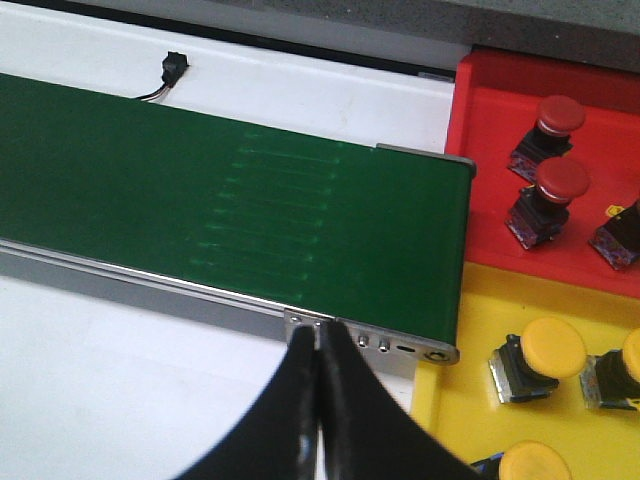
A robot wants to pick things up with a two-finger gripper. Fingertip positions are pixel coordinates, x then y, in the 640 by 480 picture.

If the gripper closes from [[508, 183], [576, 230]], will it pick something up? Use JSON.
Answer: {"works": true}

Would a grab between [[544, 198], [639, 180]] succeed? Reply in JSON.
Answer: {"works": false, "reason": "finger_hits_object"}

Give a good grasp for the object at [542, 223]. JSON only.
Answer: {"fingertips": [[513, 180], [585, 218]]}

